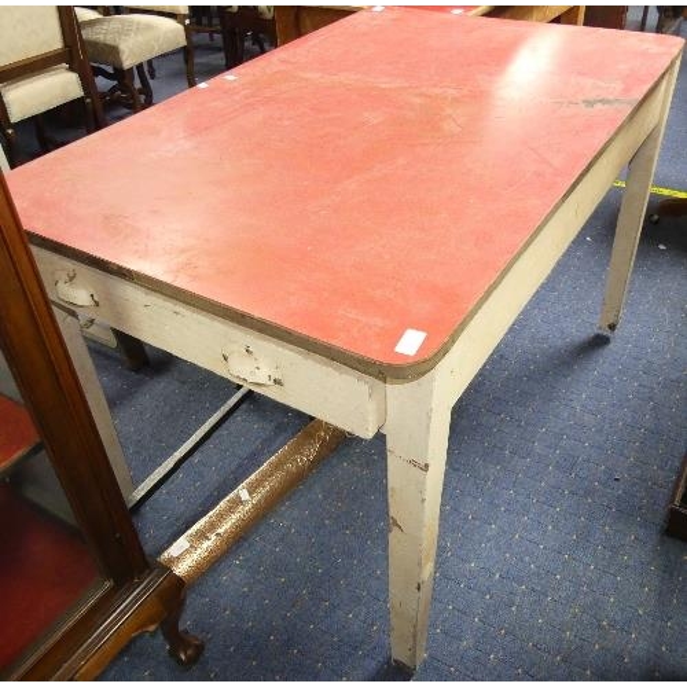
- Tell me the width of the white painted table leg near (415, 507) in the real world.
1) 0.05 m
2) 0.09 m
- 2
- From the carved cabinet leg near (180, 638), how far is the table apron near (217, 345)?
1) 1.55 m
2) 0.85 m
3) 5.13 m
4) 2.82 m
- 2
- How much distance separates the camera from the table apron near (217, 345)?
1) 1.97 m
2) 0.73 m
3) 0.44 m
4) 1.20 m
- 1
